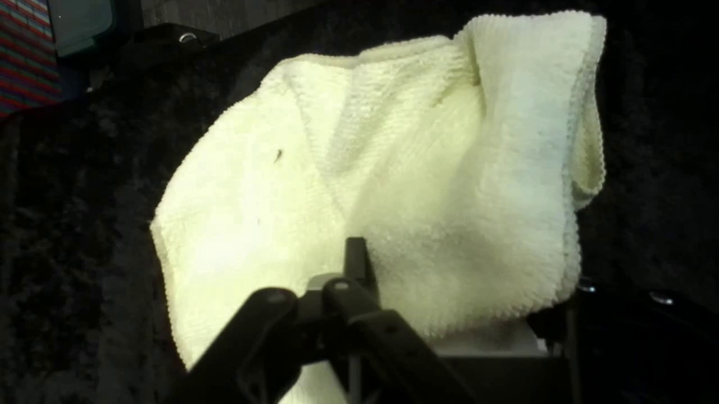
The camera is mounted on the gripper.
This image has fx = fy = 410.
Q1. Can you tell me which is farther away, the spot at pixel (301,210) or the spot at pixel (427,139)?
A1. The spot at pixel (301,210).

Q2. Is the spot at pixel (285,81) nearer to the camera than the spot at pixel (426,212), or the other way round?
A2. The spot at pixel (426,212).

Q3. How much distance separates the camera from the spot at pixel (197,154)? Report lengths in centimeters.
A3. Approx. 20.1 cm.

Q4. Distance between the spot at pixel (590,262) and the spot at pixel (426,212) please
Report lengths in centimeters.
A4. Approx. 9.2 cm.

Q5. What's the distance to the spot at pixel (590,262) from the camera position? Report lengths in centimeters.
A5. Approx. 18.1 cm.

